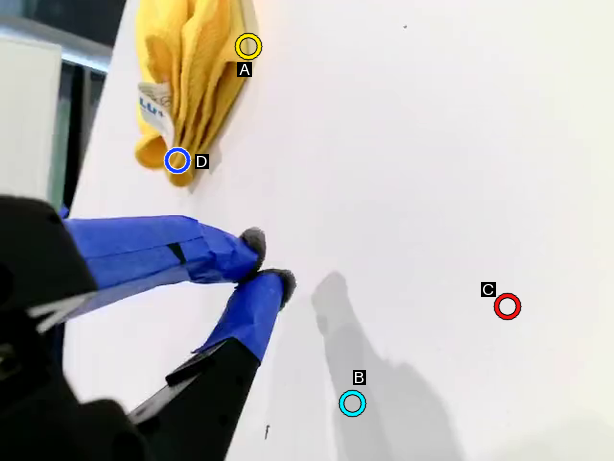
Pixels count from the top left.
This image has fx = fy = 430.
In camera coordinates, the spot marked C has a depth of 0.128 m.
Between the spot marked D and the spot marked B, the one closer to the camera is the spot marked B.
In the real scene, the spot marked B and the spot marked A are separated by 0.205 m, point to point.
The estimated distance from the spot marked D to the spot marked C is 0.226 m.
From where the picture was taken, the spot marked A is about 0.259 m away.
